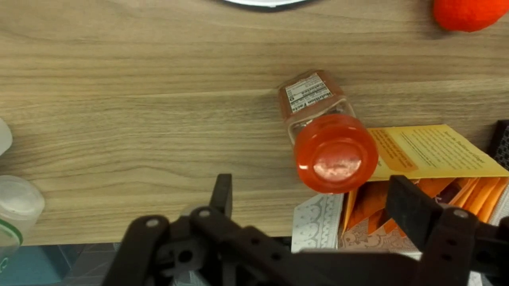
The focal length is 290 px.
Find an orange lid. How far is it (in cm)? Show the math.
Pixel: (335, 150)
Edges: (296, 161), (375, 146)
Size in pixels = √((375 - 296)² + (161 - 146)²) = 80 px
Real size ≈ 4.3 cm
Depth = focal length · real size / size in pixels = 290 · 4.3 / 80 = 15.6 cm
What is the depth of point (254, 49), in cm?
23.2
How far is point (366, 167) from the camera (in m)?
0.161
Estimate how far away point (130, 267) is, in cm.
8.6
